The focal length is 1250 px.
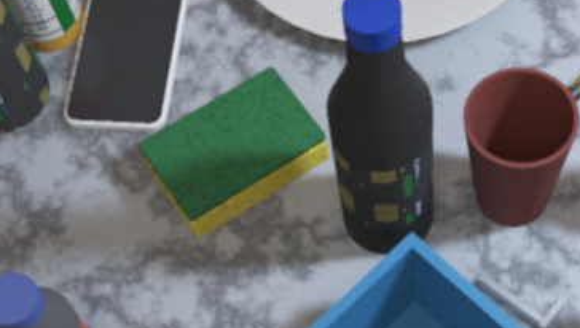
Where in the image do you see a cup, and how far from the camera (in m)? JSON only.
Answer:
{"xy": [518, 132], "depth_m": 0.793}

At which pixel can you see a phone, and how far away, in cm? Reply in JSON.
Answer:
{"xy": [129, 42], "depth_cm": 89.6}

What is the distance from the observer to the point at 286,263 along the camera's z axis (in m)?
0.810

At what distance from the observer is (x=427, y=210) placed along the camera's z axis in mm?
781

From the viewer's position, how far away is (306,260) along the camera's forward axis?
810 millimetres

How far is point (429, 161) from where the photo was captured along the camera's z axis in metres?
0.729

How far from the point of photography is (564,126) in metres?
0.748

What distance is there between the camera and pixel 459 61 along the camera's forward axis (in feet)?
2.854
